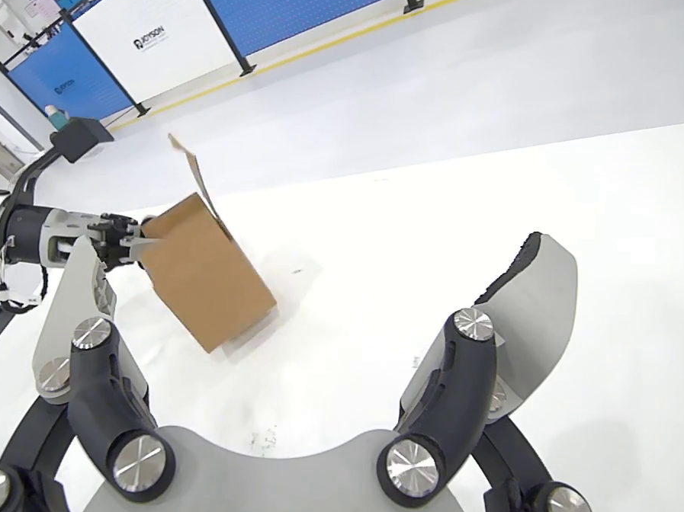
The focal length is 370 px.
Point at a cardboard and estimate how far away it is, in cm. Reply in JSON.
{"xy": [200, 272], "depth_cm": 32.4}
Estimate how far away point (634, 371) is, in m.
0.21
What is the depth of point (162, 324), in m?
0.46
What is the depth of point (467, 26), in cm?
196.9
